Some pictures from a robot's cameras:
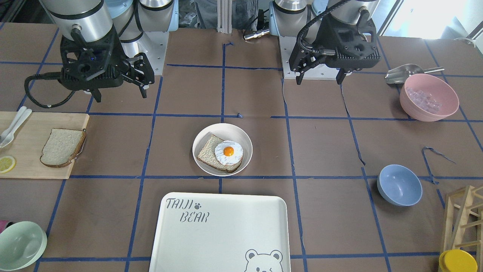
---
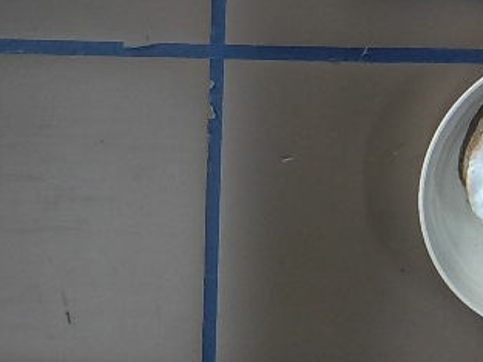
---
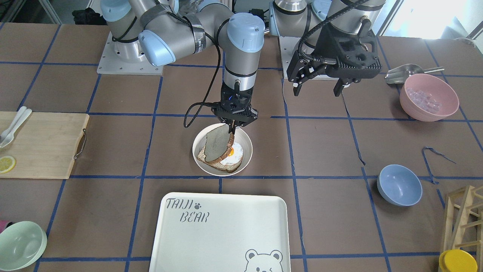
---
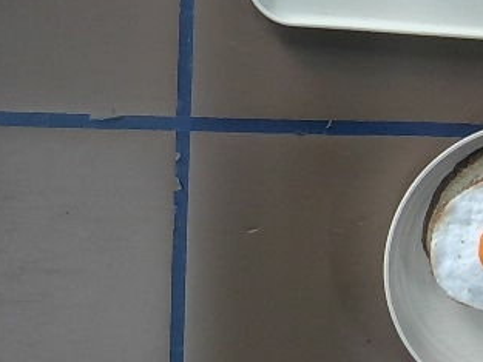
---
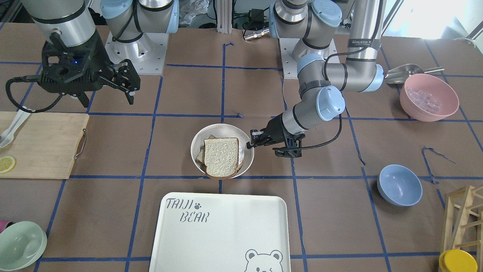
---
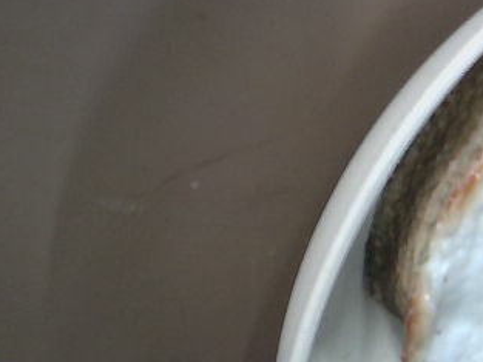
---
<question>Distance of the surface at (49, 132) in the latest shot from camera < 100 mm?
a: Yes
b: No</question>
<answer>b</answer>
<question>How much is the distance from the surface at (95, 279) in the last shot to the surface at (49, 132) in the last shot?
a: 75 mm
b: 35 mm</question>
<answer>b</answer>
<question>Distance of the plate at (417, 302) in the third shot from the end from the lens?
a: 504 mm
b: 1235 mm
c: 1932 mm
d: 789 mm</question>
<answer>a</answer>
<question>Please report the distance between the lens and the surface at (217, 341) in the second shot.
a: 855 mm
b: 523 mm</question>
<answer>b</answer>
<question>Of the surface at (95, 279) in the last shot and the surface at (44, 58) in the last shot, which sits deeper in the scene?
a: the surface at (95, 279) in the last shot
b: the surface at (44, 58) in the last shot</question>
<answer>a</answer>
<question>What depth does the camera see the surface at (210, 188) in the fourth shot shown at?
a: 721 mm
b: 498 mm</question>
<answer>b</answer>
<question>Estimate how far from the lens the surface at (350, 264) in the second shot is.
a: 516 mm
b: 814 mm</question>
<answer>a</answer>
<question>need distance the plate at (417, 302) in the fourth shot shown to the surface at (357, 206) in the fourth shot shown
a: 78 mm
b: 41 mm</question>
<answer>a</answer>
